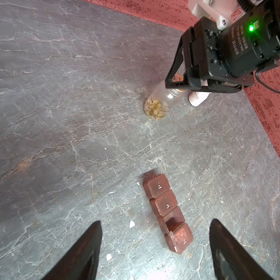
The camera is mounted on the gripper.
* **forward reach from the gripper tips to the pill-organizer strip at pixel <161, 191>:** 14.0 cm.
* **the pill-organizer strip at pixel <161, 191> lateral displacement from the fingertips:** Right: 1.2 cm.
